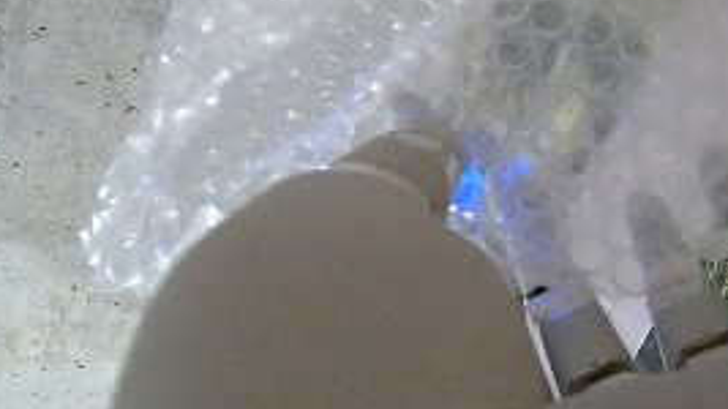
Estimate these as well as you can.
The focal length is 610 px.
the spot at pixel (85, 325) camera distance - 37 inches
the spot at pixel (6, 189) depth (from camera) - 32 inches
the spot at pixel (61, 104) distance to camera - 31 inches
